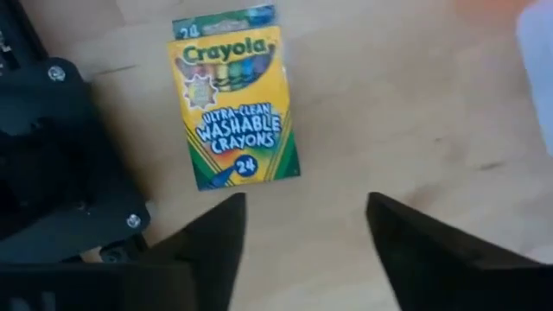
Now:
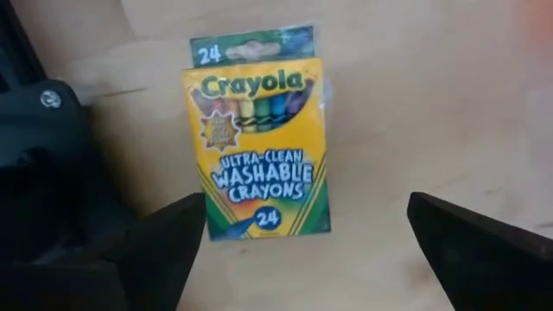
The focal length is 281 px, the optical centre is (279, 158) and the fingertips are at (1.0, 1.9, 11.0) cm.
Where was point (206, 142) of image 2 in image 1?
[189, 102]
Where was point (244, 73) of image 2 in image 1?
[217, 42]
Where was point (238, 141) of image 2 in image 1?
[216, 99]
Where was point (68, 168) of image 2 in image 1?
[73, 133]
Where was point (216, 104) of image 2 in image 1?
[196, 69]
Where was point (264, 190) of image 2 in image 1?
[241, 140]
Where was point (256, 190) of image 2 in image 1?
[234, 141]
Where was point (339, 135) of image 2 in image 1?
[304, 97]
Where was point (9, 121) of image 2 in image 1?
[21, 93]
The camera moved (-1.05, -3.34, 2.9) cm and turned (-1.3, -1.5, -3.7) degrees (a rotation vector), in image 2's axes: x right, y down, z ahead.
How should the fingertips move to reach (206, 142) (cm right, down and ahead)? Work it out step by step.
Match in image 1: (189, 102)
Lens distortion: small
Corrected for the turn = (189, 102) rotated by (1.3, 1.5, 3.7) degrees = (201, 90)
Shift in y = 90 − 142 = -52 px
Pixels from centre = 90 − 158 = -68 px
Depth = (focal length × move down − pixels from centre × move ahead) ÷ shift = (281 × (-3.34) − (-68) × 2.9) ÷ (-52) = (-938.54 − (-197.2)) ÷ (-52) = -741.34 ÷ (-52) = 14.3 cm
Right of the camera = (x − centre x) × depth ÷ focal length = (206 − 279) × 14.3 ÷ 281 = -3.7 cm
Down from the camera = (y − centre y) × depth ÷ focal length = (142 − 158) × 14.3 ÷ 281 = -0.8 cm
Offset = (right, down, depth) − fingertips = (-3.7, -0.8, 14.3) − (1.0, 1.9, 11.0) = (-4.7, -2.7, 3.3) cm
Is that point where the fingertips would close? no
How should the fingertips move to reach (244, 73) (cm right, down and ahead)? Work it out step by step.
Match in image 1: (217, 42)
Lens distortion: small
Corrected for the turn = (217, 42) rotated by (1.3, 1.5, 3.7) degrees = (232, 32)
Shift in y = 32 − 73 = -41 px
Pixels from centre = 32 − 158 = -126 px
Depth = (focal length × move down − pixels from centre × move ahead) ÷ shift = (281 × (-3.34) − (-126) × 2.9) ÷ (-41) = (-938.54 − (-365.4)) ÷ (-41) = -573.14 ÷ (-41) = 14.0 cm
Right of the camera = (x − centre x) × depth ÷ focal length = (244 − 279) × 14.0 ÷ 281 = -1.7 cm
Down from the camera = (y − centre y) × depth ÷ focal length = (73 − 158) × 14.0 ÷ 281 = -4.2 cm
Offset = (right, down, depth) − fingertips = (-1.7, -4.2, 14.0) − (1.0, 1.9, 11.0) = (-2.7, -6.1, 3.0) cm
Is that point where the fingertips would close? no
